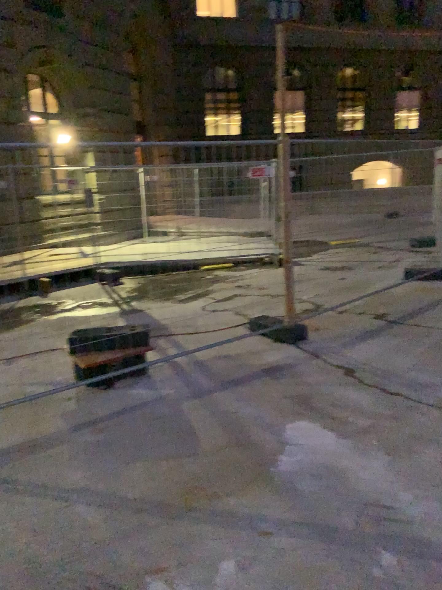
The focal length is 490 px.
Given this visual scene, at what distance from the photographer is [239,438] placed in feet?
10.3

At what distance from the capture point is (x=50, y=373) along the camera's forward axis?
429 centimetres

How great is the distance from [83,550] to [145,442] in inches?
37.6

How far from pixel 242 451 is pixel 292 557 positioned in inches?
35.6

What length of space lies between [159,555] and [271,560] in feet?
1.63

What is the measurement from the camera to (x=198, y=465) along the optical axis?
2.85 meters

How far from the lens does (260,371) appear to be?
4203 mm

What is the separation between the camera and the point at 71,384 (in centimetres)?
408

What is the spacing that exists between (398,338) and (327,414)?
1764 millimetres

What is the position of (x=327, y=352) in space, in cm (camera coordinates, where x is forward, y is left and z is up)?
(455, -99, -60)

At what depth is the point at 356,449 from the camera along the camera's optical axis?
292 centimetres

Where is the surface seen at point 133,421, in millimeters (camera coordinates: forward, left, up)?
(3420, 605, -931)

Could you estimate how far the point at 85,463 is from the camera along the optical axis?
116 inches

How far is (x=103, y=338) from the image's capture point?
4.23 meters

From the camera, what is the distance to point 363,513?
2.35 metres

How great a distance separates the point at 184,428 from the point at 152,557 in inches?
46.0

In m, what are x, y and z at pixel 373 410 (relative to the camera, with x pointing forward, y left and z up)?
(3.39, -1.06, -0.84)
